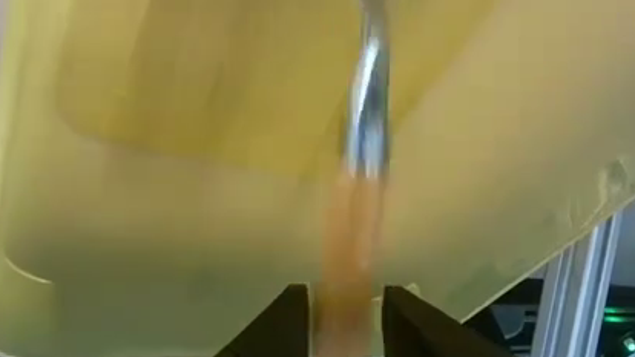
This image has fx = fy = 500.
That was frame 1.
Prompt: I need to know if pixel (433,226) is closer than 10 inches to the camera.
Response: Yes

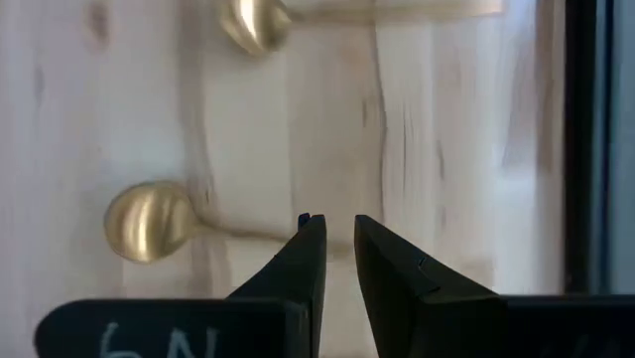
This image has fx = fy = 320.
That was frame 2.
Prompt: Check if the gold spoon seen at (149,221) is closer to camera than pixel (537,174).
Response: Yes

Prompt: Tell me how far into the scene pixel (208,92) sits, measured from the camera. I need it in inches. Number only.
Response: 7

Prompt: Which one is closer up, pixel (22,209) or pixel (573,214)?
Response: pixel (22,209)

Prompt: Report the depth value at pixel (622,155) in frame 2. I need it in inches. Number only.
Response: 8

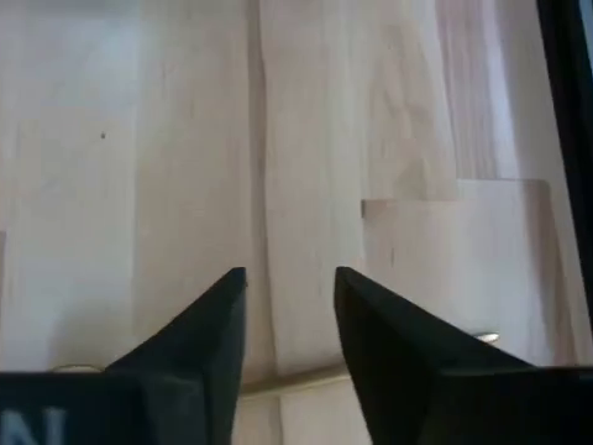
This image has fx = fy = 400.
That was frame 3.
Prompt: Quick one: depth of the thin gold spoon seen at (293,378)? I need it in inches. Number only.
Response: 6

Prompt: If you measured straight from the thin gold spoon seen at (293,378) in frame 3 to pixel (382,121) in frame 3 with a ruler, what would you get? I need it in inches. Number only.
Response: 4

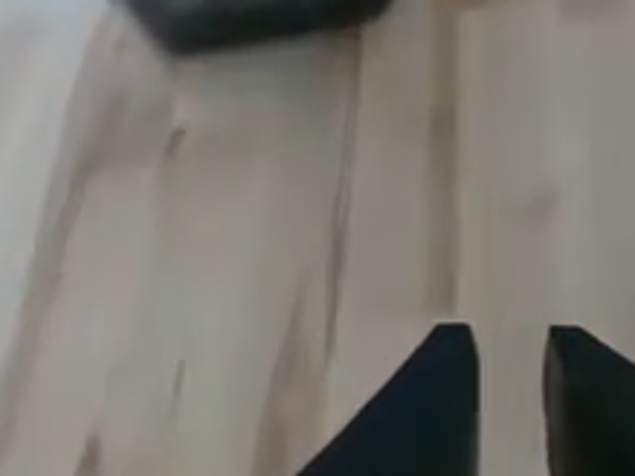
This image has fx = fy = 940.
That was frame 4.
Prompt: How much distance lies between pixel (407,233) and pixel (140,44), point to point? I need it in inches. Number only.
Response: 8

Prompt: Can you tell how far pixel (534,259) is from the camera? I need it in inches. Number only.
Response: 12

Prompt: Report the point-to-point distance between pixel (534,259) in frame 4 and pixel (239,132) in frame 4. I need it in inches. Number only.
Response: 6

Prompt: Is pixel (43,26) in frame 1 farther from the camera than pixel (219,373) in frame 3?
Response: Yes

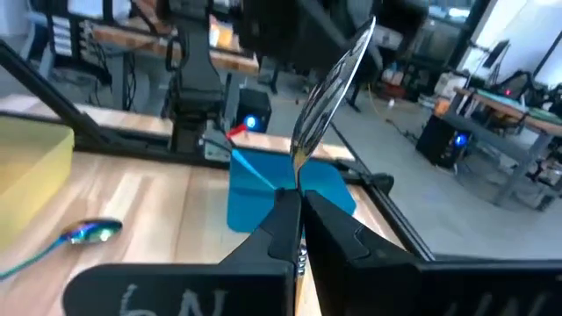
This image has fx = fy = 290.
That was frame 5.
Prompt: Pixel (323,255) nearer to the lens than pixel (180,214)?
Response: Yes

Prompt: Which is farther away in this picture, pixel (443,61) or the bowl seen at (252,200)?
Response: pixel (443,61)

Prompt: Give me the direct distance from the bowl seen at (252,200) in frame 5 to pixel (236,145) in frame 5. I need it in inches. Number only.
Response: 9

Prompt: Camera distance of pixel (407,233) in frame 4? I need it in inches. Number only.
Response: 14

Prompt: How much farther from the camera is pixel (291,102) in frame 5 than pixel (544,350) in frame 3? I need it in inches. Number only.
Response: 153

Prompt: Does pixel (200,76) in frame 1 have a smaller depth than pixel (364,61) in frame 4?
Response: Yes

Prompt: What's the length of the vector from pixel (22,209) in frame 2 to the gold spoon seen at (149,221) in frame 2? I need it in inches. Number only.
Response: 2

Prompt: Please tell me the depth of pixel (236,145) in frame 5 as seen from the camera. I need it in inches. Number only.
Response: 23

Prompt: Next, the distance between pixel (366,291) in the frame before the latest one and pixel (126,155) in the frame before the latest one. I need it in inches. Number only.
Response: 6

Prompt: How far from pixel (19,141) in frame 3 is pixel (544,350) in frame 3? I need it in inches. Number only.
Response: 8

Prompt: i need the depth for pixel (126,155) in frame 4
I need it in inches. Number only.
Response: 17

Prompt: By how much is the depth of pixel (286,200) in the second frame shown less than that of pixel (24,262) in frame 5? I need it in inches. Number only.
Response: 4

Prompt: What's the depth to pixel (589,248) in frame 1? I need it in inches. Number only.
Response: 8

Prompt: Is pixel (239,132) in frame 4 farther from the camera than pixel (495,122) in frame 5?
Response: No

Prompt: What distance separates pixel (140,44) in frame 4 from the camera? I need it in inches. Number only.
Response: 18

